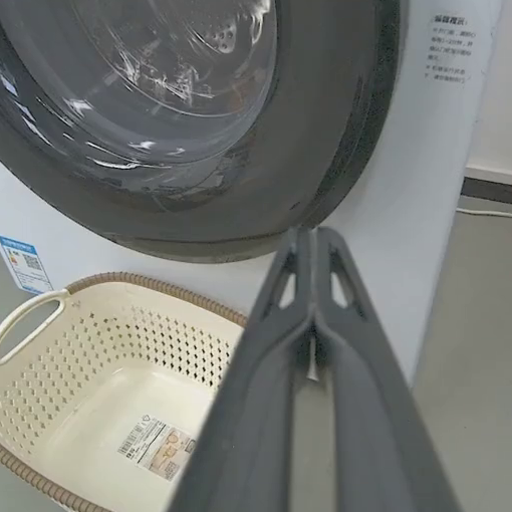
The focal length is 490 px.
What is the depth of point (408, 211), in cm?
43.9
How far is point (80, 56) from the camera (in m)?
0.523
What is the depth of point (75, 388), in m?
0.640
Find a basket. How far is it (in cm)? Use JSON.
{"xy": [87, 406], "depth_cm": 64.5}
